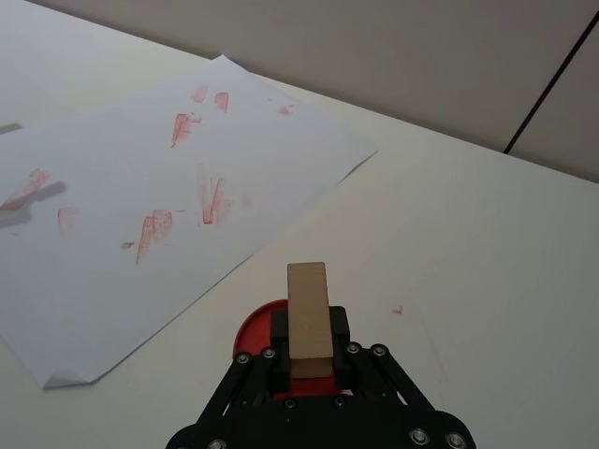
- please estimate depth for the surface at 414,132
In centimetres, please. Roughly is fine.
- ~37 cm
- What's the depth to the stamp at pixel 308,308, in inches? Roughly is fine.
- ~6 in
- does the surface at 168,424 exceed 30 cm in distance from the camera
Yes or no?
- no
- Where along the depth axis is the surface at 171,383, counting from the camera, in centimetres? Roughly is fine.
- ~19 cm
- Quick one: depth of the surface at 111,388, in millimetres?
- ~184 mm
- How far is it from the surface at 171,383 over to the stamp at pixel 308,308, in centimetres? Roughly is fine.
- ~9 cm
